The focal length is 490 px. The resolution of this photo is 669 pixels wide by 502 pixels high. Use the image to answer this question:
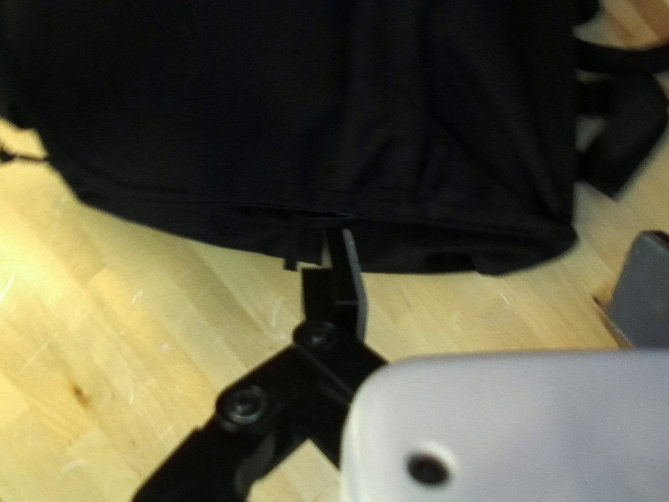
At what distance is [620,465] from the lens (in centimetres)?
6.8

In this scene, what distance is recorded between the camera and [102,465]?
14.22 inches

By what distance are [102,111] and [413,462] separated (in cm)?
29.1

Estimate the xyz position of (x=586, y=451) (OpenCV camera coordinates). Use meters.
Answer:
(0.033, 0.027, 0.069)

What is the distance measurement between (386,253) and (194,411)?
0.626ft

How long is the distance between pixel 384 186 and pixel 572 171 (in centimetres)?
16.0

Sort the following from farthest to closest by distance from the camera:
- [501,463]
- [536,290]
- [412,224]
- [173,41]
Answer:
1. [536,290]
2. [412,224]
3. [173,41]
4. [501,463]

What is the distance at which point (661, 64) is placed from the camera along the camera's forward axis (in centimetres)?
43.2

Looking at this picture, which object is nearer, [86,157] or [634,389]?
[634,389]

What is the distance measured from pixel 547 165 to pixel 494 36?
95mm

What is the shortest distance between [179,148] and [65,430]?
0.236m

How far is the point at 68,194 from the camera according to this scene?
1.202ft

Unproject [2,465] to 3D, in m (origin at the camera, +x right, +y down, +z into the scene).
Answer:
(-0.249, 0.161, 0.350)

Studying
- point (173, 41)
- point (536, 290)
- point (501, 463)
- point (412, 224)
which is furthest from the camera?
point (536, 290)

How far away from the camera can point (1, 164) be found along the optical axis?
1.171 feet

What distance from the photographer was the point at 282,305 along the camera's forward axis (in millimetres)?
388

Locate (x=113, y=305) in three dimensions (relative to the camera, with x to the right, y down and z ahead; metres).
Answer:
(-0.171, 0.042, 0.368)

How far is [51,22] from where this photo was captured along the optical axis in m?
0.280

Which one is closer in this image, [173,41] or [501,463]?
[501,463]

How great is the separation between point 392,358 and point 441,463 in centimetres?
33.7

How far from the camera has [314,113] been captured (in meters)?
0.299

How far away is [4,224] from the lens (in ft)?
1.175
